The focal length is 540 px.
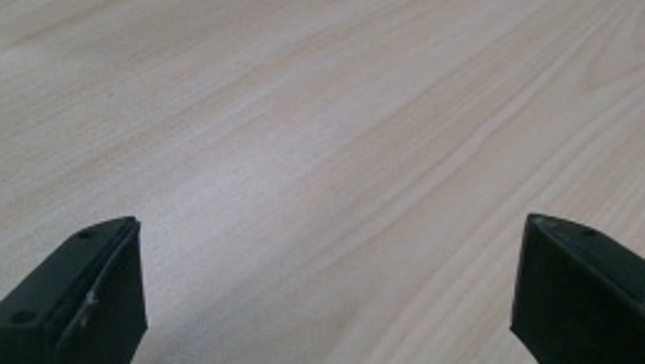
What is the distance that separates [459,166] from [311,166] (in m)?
0.050

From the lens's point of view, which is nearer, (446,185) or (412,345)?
(412,345)

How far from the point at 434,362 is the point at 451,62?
0.109m

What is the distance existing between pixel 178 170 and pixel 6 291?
0.174 ft

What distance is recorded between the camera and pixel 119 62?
0.521 feet

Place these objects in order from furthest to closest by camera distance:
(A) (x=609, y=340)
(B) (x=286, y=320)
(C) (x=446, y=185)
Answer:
(C) (x=446, y=185) → (B) (x=286, y=320) → (A) (x=609, y=340)

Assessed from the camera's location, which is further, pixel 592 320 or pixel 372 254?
pixel 372 254

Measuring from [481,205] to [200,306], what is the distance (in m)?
0.093

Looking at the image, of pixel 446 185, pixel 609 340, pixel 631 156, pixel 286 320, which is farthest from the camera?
pixel 631 156

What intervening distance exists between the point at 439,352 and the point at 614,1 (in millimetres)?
189

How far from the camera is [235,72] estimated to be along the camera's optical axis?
0.555 feet

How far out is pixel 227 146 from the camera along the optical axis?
0.155m

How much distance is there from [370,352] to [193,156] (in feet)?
0.238

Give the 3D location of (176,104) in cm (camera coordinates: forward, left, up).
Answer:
(15.7, 4.4, 2.3)

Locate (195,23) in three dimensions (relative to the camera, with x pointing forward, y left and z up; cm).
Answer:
(17.5, 4.2, 5.2)

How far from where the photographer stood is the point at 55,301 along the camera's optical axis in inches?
2.55

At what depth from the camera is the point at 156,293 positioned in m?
0.128

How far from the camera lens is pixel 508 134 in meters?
0.190

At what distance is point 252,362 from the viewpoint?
12.7cm

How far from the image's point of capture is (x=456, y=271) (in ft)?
0.513

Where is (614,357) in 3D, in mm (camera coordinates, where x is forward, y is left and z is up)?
(76, -40, -25)

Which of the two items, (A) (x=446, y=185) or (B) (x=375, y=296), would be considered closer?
(B) (x=375, y=296)

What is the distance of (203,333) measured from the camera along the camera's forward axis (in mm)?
127
